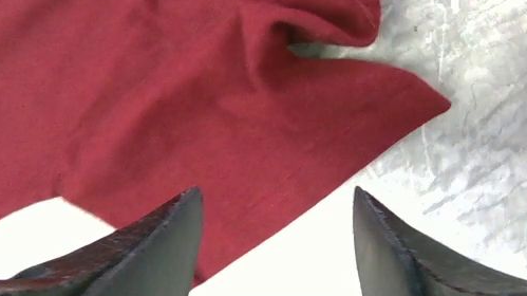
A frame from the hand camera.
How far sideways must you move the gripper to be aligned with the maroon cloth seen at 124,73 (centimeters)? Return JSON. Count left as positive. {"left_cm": 9.0}
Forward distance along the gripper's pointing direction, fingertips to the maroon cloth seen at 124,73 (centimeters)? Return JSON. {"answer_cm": 10.1}
